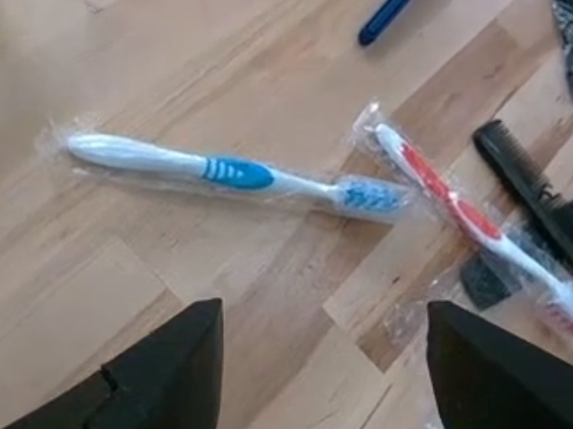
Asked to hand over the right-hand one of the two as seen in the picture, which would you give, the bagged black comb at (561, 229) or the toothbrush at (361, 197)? the bagged black comb
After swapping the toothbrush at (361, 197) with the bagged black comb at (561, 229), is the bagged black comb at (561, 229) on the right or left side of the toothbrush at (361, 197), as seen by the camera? left
